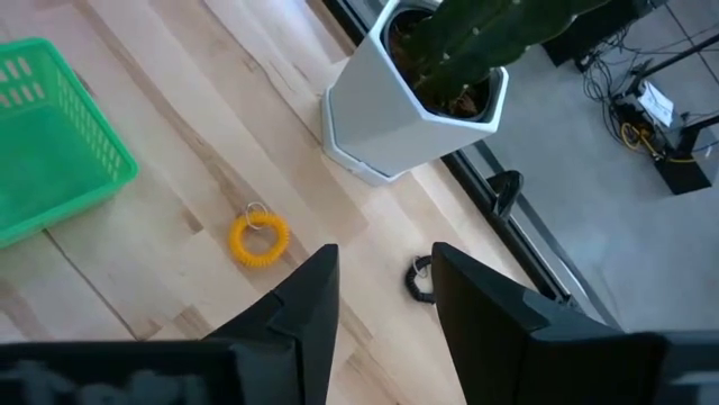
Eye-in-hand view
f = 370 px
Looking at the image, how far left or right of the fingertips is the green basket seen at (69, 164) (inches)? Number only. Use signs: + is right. -9.1
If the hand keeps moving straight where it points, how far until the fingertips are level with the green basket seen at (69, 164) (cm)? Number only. 17.1
